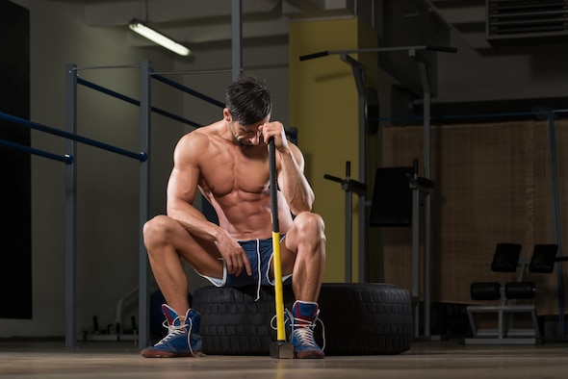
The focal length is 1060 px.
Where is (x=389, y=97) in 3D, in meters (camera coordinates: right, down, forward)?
(1.02, -0.89, 10.30)

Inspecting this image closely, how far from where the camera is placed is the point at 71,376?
2220mm

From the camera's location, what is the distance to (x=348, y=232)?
25.1 ft

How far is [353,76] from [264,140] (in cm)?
497

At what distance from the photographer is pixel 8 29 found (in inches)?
299

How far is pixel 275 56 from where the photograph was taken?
33.3 ft

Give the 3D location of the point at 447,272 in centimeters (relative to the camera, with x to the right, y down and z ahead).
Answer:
(124, 63, 810)

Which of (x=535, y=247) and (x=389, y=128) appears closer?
(x=535, y=247)

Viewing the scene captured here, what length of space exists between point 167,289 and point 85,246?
5.31m

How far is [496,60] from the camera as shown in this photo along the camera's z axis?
1082cm

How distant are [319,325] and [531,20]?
5.34m

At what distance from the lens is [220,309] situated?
3.78 metres

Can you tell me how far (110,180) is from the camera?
908cm

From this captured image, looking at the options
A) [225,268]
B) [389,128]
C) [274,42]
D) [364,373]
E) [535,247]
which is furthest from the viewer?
[274,42]

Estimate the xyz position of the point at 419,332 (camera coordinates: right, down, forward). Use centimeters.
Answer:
(101, 106, 791)

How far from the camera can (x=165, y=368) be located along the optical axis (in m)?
2.60

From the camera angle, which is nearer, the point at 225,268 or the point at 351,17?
the point at 225,268

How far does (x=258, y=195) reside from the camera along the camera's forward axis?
367 centimetres

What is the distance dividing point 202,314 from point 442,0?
18.7 ft

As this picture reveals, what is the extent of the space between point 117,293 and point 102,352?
4.82 metres

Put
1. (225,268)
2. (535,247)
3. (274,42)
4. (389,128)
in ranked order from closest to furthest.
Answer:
(225,268)
(535,247)
(389,128)
(274,42)

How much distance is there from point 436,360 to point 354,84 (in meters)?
5.57

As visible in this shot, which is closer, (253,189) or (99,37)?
(253,189)
